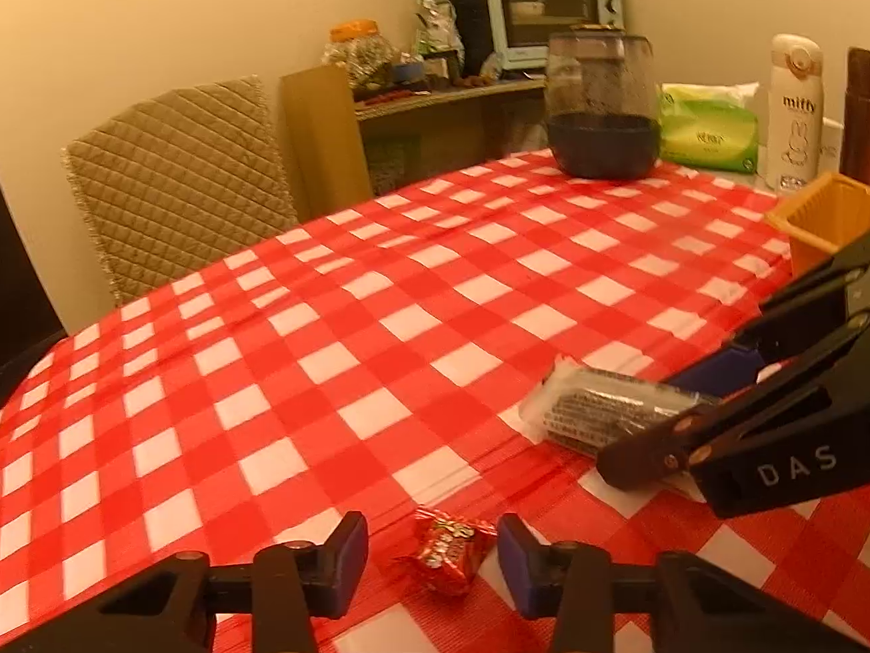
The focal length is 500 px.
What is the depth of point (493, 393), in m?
0.23
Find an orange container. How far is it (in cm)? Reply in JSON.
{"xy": [833, 210], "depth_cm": 27.5}
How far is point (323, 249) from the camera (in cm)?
40.1
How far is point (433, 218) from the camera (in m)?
0.41
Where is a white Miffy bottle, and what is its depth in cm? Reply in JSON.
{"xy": [797, 89], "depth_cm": 32.7}
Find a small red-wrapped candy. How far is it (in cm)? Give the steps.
Position in the image: (455, 544)
Edges: (439, 592), (457, 516)
Span in the image = √((457 - 439)² + (592 - 516)²) = 78 px
True span ≈ 2.5 cm
Depth = focal length · true span / span in the image = 500 · 2.5 / 78 = 16.0 cm
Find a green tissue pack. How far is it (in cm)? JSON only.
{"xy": [707, 123], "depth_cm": 45.5}
